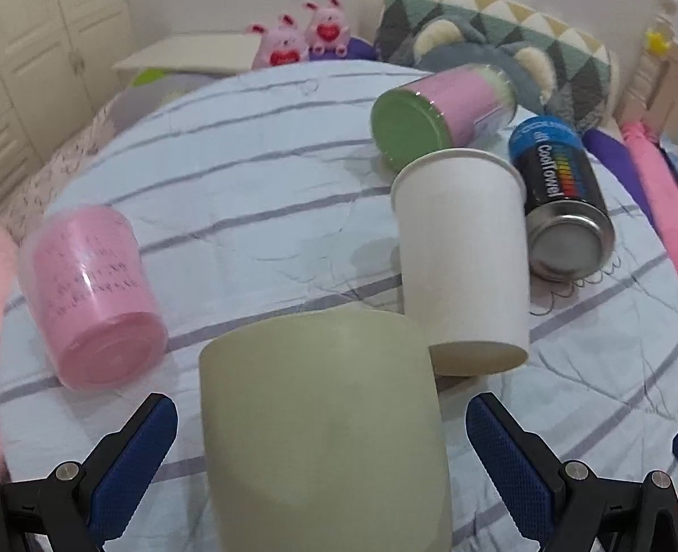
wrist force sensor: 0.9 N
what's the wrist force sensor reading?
0.9 N
How far would I have to move to get from point (x=99, y=472) to the green cup seen at (x=327, y=479) in a straight line, in mm?
55
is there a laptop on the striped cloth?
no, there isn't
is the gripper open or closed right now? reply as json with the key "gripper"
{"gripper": "open"}
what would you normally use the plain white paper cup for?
it's normally used for holding a drink.
